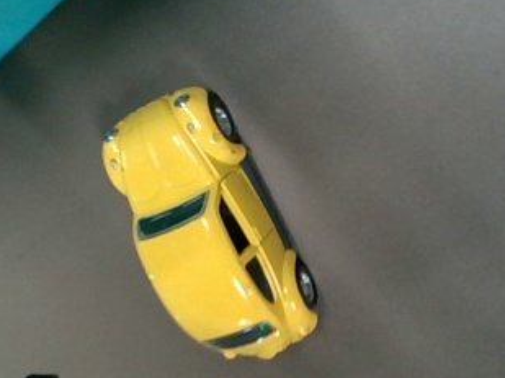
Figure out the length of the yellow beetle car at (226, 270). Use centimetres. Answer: 10.3 cm
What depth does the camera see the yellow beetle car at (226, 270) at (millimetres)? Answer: 212 mm
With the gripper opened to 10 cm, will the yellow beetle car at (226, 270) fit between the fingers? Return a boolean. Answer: true
